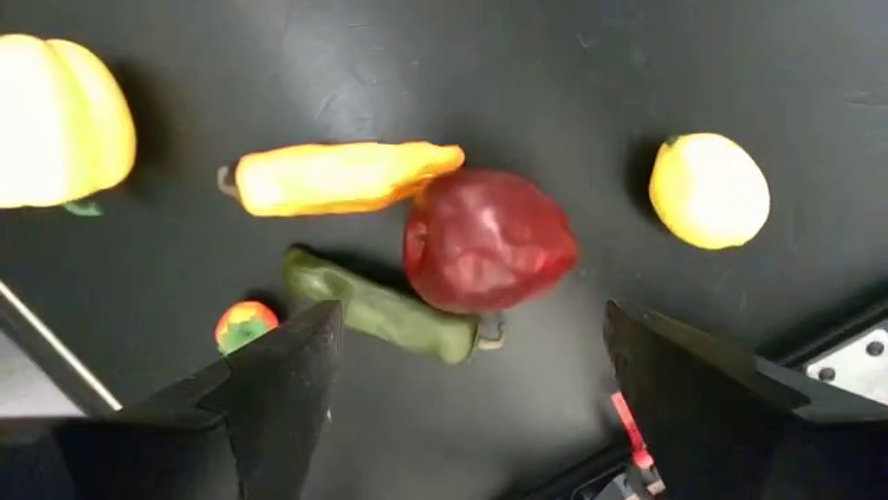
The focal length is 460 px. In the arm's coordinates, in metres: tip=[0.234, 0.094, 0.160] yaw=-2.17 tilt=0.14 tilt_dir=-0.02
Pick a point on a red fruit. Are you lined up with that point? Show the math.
Red fruit: at (486, 240)
Where the gripper would land: (481, 229)
Offset right in the image ≈ 0.002 m
Offset up in the image ≈ -0.005 m
Image right, in the arm's axes = (cos(yaw), sin(yaw)) = (cos(-2.17), sin(-2.17)) = (-0.564, -0.826)
Image up, in the arm's axes = (-sin(yaw), cos(yaw)) = (0.826, -0.564)
Move = offset right * image right + offset up * image up = 0.002 * (-0.564, -0.826) + (-0.005) * (0.826, -0.564) = (-0.005, 0.001) m
Goal = tip + move = (0.234, 0.094) + (-0.005, 0.001) = (0.229, 0.095) m
Distance to move = sqrt((-0.005)^2 + 0.001^2) = 0.005 m
Lined up (within 0.02 m)? 0.005 < 0.02, so yes
